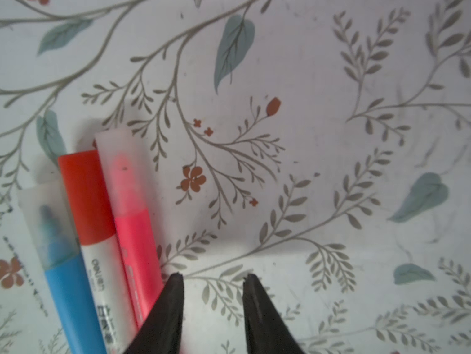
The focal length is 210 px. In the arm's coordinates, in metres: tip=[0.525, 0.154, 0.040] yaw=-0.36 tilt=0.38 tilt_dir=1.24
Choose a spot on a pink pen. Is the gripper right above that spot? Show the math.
Pink pen: pixel (137, 244)
Going straight down, the gripper lands at: (211, 266)
Error right in the image ≈ -0.033 m
Error up in the image ≈ 0.017 m
Image right, in the arm's axes = (cos(yaw), sin(yaw)) = (cos(-0.36), sin(-0.36)) = (0.936, -0.352)
Image up, in the arm's axes = (-sin(yaw), cos(yaw)) = (0.352, 0.936)
Move = error right × image right + error up × image up = -0.033 × (0.936, -0.352) + 0.017 × (0.352, 0.936) = (-0.025, 0.028) m
Target = tip + move = (0.525, 0.154) + (-0.025, 0.028) = (0.500, 0.182) m
Length of the move = √((-0.025)² + 0.028²) = 0.038 m
Lined up (within 0.02 m)? 0.038 ≥ 0.02, so no
